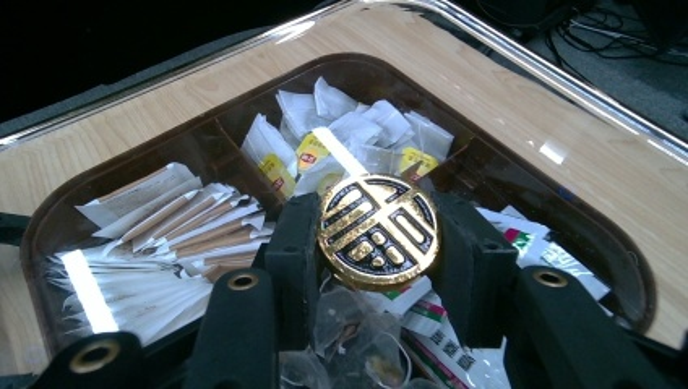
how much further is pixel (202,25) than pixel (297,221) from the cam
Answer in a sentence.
The additional distance from the camera to pixel (202,25), beyond pixel (297,221), is 1087 mm.
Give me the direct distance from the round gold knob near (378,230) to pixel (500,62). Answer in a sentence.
From the round gold knob near (378,230) to pixel (500,62) it is 346 mm.
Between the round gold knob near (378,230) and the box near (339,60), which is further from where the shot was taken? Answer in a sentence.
Ranking the box near (339,60) and the round gold knob near (378,230) by depth, the farther comes out as the box.
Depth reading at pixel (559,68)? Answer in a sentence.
The camera is separated from pixel (559,68) by 350 mm.
